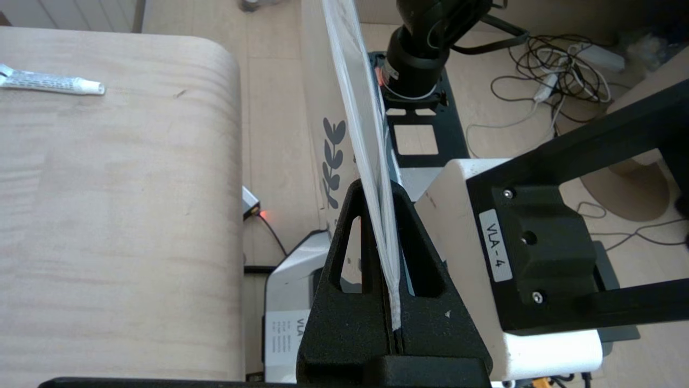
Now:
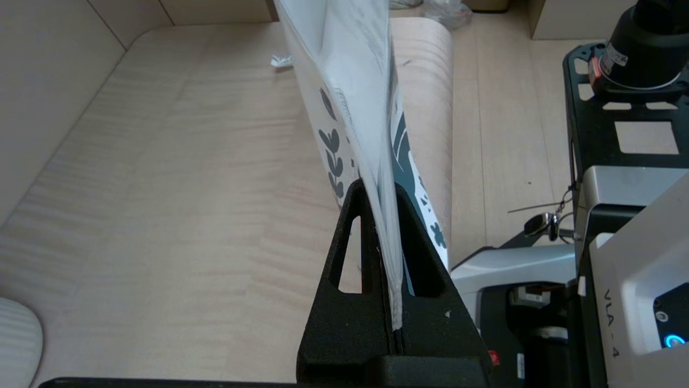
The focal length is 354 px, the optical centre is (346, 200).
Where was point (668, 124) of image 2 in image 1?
[431, 127]
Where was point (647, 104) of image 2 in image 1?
[416, 111]
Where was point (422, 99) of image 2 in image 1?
[199, 138]
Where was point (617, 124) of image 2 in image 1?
[395, 127]
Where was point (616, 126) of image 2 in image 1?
[395, 129]
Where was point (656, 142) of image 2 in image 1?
[423, 143]
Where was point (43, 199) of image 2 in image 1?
out of view
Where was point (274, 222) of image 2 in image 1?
[20, 311]
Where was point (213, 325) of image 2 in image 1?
out of view
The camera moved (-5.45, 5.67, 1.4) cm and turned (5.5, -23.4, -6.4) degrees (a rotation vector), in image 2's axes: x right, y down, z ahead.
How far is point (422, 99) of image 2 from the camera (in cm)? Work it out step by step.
In image 1: (199, 138)
Lens distortion: small
Corrected for the turn = (199, 138) rotated by (-5.5, 23.4, 6.4) degrees = (357, 169)
Disparity in y = 169 - 99 = 70 px
Pixels from centre = 169 - 200 = -31 px
Depth = (focal length × move down - pixels from centre × move ahead) / disparity = (354 × 5.67 - (-31) × 1.4) / 70 = (2007.18 - (-43.4)) / 70 = 2050.58 / 70 = 29.3 cm
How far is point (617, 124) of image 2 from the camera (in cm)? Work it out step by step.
In image 1: (395, 127)
Lens distortion: small
Corrected for the turn = (395, 127) rotated by (-5.5, 23.4, 6.4) degrees = (566, 169)
Disparity in x = 566 - 617 = -51 px
Pixels from centre = 566 - 346 = 220 px
Depth = (focal length × move right - pixels from centre × move ahead) / disparity = (354 × (-5.45) - 220 × 1.4) / (-51) = (-1929.3 - 308) / (-51) = -2237.3 / (-51) = 43.9 cm
